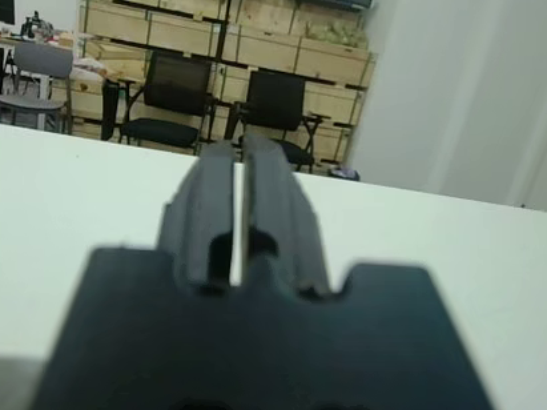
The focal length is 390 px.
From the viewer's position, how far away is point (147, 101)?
250.9 centimetres

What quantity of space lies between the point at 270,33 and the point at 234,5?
30.9cm

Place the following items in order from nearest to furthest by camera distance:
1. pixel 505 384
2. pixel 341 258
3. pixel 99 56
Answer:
pixel 505 384 < pixel 341 258 < pixel 99 56

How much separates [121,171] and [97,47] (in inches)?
97.18

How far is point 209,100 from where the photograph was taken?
2603 mm

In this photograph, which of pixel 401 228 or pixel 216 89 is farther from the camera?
pixel 216 89

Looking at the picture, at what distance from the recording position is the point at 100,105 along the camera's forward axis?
243.6 centimetres

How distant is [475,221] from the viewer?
0.638m

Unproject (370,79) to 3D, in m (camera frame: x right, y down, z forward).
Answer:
(0.697, -0.911, 2.873)

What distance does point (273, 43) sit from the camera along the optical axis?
2694 mm

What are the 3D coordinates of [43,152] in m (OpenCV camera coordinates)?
(-0.305, -0.069, 0.491)

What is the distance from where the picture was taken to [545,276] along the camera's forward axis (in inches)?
19.43

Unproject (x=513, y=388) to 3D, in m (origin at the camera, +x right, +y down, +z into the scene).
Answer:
(0.157, 0.120, 0.282)

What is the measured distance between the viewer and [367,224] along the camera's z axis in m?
0.518

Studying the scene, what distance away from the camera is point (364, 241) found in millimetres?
460

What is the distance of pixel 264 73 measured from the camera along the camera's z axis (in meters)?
2.603

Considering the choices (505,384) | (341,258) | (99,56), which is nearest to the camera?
(505,384)

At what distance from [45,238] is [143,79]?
254.0 cm

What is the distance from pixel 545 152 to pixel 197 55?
254.3 centimetres

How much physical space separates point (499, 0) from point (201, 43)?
2023 millimetres

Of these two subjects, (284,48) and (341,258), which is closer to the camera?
(341,258)

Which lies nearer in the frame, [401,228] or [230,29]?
[401,228]

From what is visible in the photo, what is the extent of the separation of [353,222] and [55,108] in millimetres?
2282
